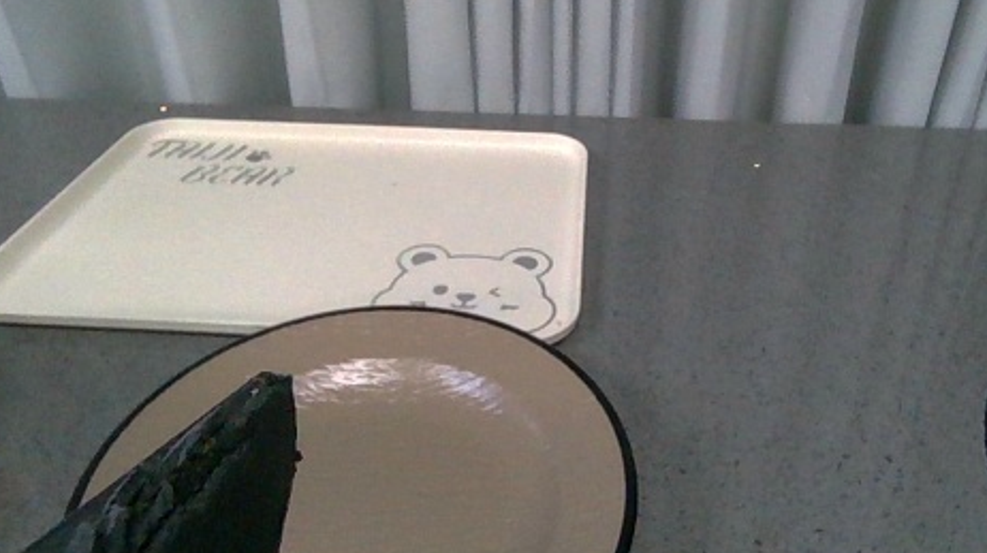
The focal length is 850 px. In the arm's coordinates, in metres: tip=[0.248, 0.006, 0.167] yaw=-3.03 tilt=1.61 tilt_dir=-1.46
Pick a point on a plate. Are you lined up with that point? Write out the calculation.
Plate: pixel (449, 500)
Spot straight below the gripper: below the picture
Error right in the picture: about -0.057 m
Error up in the picture: about 0.191 m
Picture right, in the arm's axes = (cos(yaw), sin(yaw)) = (cos(-3.03), sin(-3.03)) = (-0.994, -0.111)
Picture up, in the arm's axes = (-sin(yaw), cos(yaw)) = (0.111, -0.994)
Move = error right * picture right + error up * picture up = -0.057 * (-0.994, -0.111) + 0.191 * (0.111, -0.994) = (0.078, -0.184) m
Target = tip + move = (0.248, 0.006) + (0.078, -0.184) = (0.326, -0.178) m
Distance to move = sqrt(0.078^2 + (-0.184)^2) = 0.200 m
Lined up (within 0.02 m)? 0.200 >= 0.02, so no
